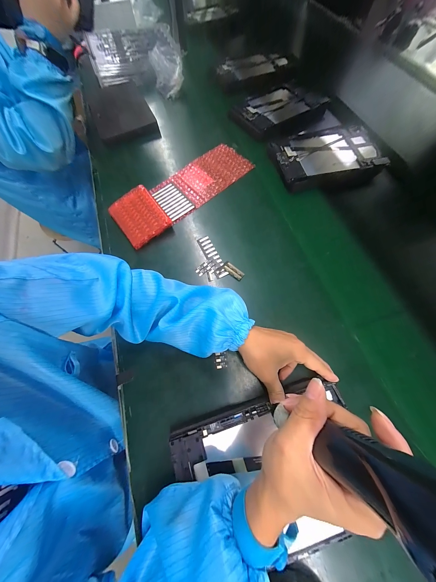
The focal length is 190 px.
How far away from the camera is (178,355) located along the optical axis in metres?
0.327

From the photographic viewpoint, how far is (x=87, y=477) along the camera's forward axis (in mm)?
217

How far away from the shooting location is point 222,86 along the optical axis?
24.10 inches

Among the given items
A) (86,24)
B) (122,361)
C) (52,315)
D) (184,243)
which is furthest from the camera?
(86,24)

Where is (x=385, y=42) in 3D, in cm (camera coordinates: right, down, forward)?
(64.2, -95.4, 73.4)

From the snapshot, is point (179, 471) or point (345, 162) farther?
point (345, 162)

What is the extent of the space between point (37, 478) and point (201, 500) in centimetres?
15.0

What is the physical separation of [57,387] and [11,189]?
628mm

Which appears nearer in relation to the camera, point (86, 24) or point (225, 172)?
point (225, 172)

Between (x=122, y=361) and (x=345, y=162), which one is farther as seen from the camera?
(x=345, y=162)

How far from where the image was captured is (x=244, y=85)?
61.1 cm

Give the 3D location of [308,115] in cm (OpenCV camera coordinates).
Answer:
(25.0, -48.3, 52.7)

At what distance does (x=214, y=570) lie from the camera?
14.5 centimetres

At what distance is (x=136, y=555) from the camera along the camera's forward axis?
198 mm

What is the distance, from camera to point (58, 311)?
0.211 metres

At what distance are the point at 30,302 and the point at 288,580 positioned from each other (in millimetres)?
410

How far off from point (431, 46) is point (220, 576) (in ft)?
4.841

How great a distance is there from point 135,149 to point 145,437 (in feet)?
2.127

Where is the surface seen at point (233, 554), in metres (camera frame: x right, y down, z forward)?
(0.012, 0.204, 0.148)

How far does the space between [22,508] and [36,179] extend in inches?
29.17

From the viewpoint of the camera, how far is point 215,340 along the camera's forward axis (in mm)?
237

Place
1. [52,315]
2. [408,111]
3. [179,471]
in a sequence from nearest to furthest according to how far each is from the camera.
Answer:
[52,315] → [179,471] → [408,111]

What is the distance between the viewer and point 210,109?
23.66 inches
